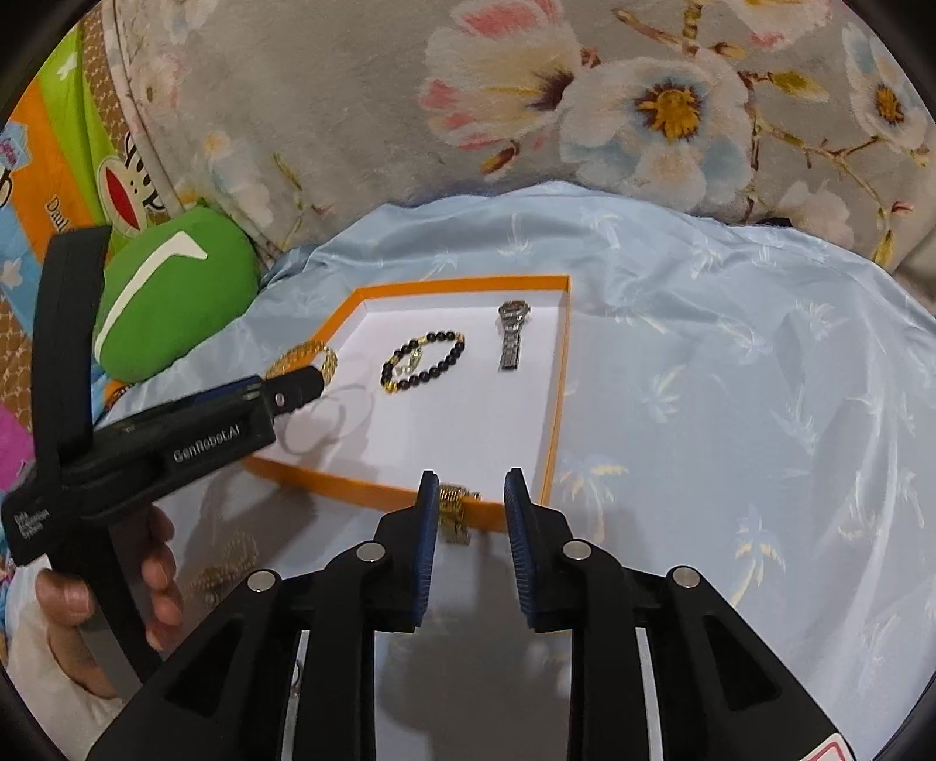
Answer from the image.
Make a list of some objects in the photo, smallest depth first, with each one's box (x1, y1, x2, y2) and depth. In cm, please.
- white orange tray: [246, 275, 570, 530], 23.2 cm
- beaded bracelet: [381, 331, 465, 393], 26.1 cm
- silver watch: [498, 300, 531, 371], 28.5 cm

